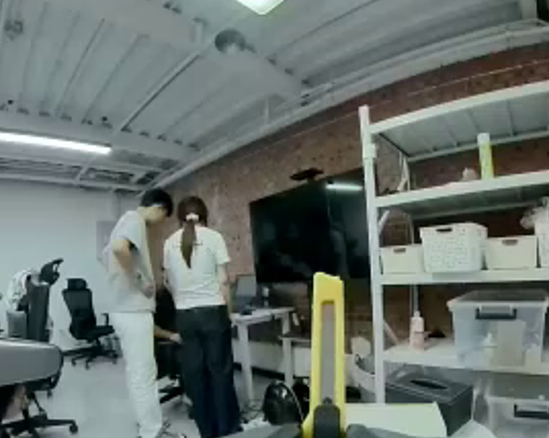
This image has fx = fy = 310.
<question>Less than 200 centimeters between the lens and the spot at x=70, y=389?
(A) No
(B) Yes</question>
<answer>A</answer>
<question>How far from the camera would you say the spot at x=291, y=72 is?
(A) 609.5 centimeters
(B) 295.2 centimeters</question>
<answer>B</answer>
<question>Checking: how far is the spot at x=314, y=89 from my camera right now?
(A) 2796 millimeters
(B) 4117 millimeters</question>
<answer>A</answer>
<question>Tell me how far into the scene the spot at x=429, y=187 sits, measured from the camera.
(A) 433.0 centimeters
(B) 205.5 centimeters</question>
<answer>B</answer>
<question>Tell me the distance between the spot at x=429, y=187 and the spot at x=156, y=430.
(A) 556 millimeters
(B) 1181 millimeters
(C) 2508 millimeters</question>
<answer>C</answer>
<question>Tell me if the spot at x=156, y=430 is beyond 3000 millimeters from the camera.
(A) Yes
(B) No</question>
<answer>B</answer>
